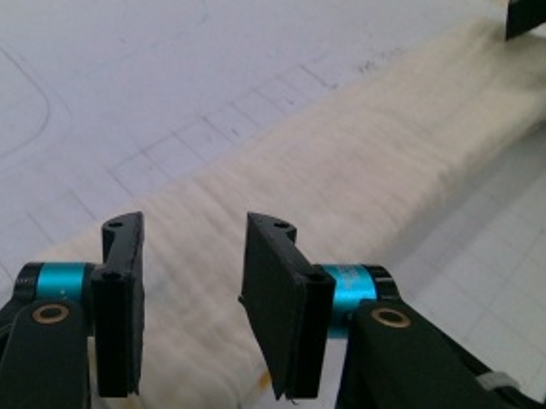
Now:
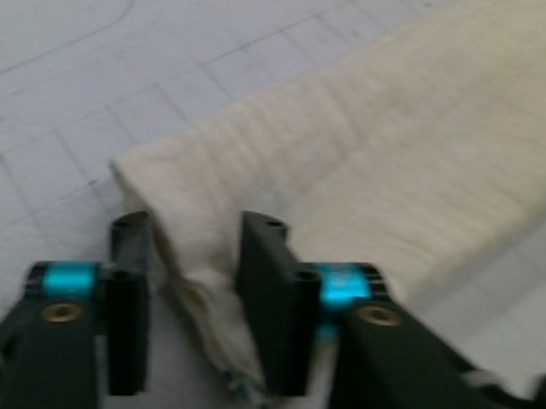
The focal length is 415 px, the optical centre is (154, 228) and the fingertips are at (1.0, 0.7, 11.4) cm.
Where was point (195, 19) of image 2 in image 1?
[102, 129]
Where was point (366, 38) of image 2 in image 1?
[243, 136]
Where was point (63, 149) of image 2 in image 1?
out of view
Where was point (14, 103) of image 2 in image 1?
out of view
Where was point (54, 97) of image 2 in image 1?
out of view
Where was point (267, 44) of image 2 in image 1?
[163, 147]
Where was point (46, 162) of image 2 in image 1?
out of view
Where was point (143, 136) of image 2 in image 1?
[60, 237]
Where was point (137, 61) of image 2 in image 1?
[54, 171]
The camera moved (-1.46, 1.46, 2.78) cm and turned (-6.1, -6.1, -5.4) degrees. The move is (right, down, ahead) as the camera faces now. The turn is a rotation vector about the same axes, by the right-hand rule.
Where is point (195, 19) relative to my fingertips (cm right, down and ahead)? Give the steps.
Same point in image 1: (102, 129)
Lens distortion: small
Corrected for the turn = (102, 129) rotated by (6.1, 6.1, 5.4) degrees = (157, 79)
Parallax in y = 79 - 19 = 60 px
Pixels from centre = 79 - 228 = -149 px
Depth = (focal length · move down - pixels from centre · move ahead) / parallax = (415 · 1.46 - (-149) · 2.78) / 60 = (605.9 - (-414.22)) / 60 = 1020.12 / 60 = 17.0 cm
Right of the camera = (x - centre x) · depth / focal length = (195 - 154) · 17.0 / 415 = 1.7 cm
Down from the camera = (y - centre y) · depth / focal length = (19 - 228) · 17.0 / 415 = -8.6 cm
From the fingertips = (right, down, depth) - fingertips = (1.7, -8.6, 17.0) - (1.0, 0.7, 11.4) = (0.7, -9.3, 5.6) cm
Would the fingertips close on that exact spot? no
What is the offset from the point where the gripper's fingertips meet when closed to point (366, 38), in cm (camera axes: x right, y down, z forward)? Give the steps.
Same point in image 1: (243, 136)
Lens distortion: small
Corrected for the turn = (243, 136) rotated by (6.1, 6.1, 5.4) degrees = (305, 96)
Parallax in x = 305 - 366 = -61 px
Pixels from centre = 305 - 154 = 151 px
Depth = (focal length · move right - pixels from centre · move ahead) / parallax = (415 · (-1.46) - 151 · 2.78) / (-61) = (-605.9 - 419.78) / (-61) = -1025.68 / (-61) = 16.8 cm
Right of the camera = (x - centre x) · depth / focal length = (366 - 154) · 16.8 / 415 = 8.6 cm
Down from the camera = (y - centre y) · depth / focal length = (38 - 228) · 16.8 / 415 = -7.7 cm
From the fingertips = (right, down, depth) - fingertips = (8.6, -7.7, 16.8) - (1.0, 0.7, 11.4) = (7.6, -8.4, 5.4) cm
Would the fingertips close on that exact spot? no
